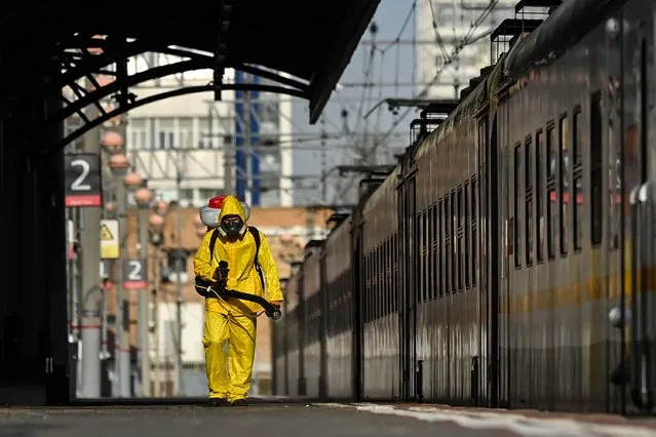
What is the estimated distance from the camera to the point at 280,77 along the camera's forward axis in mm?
25859

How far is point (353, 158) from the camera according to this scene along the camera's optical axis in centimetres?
6044

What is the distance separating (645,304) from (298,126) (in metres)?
53.7

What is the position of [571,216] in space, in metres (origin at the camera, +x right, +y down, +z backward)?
(1.29, -0.01, -10.73)

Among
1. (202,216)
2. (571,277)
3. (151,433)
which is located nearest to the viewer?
(151,433)

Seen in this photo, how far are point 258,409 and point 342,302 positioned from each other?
16358 mm

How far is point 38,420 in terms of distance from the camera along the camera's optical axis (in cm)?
1137

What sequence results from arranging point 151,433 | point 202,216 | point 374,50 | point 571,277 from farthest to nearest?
point 374,50 > point 202,216 > point 571,277 > point 151,433

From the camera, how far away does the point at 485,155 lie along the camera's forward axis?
14.3 metres

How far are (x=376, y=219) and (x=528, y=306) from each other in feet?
40.6

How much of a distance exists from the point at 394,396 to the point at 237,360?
5697mm

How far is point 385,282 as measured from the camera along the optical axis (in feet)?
75.8

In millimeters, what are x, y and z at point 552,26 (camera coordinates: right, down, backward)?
(1322, -1132, -11930)

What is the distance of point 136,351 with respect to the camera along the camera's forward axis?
7444cm

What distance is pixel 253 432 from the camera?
884 cm

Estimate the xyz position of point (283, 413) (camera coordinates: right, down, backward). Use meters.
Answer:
(-0.27, 1.19, -12.33)

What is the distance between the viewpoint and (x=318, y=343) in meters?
36.2

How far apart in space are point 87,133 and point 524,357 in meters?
25.0

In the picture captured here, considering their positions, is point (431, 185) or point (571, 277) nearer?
point (571, 277)

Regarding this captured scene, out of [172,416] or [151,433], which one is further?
[172,416]

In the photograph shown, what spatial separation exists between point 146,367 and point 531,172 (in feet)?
184

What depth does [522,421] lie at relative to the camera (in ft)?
28.3

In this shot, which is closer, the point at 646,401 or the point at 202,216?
the point at 646,401
